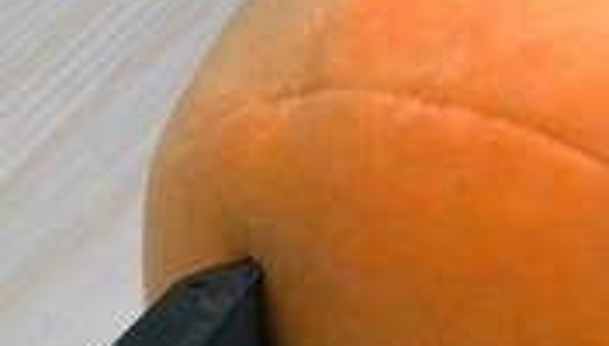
Q1. Say the depth of pixel x=309, y=219. [metres] Answer in a sentence.
A1. From the viewpoint of this photo, pixel x=309, y=219 is 0.084 m away.

Q2. What depth does the camera see pixel x=223, y=337 at? [metres] Answer in a sentence.
A2. Along the camera's viewing axis, pixel x=223, y=337 is 0.079 m out.

Q3. depth from camera for pixel x=164, y=98
[metres] Answer in a sentence.
A3. The camera is separated from pixel x=164, y=98 by 0.232 m.

Q4. Using depth, how far is pixel x=181, y=160 from pixel x=91, y=8? [metres] Answer in a sentence.
A4. The Euclidean distance from pixel x=181, y=160 to pixel x=91, y=8 measures 0.178 m.

Q5. What is the direct line distance between pixel x=309, y=219 and pixel x=164, y=98? [metres] Answer in a sentence.
A5. Taking depth into account, pixel x=309, y=219 and pixel x=164, y=98 are 0.155 m apart.

Q6. How much farther off is pixel x=91, y=8 than pixel x=475, y=275? [metres] Answer in a sentence.
A6. The distance from the camera to pixel x=91, y=8 exceeds that to pixel x=475, y=275 by 0.191 m.

Q7. 0.2 m — is pixel x=181, y=160 closer than that to the camera?
A7. Yes

Q8. Estimate the camera's range to pixel x=282, y=330. [metres] Answer in a sentence.
A8. The scene depth at pixel x=282, y=330 is 0.089 m.

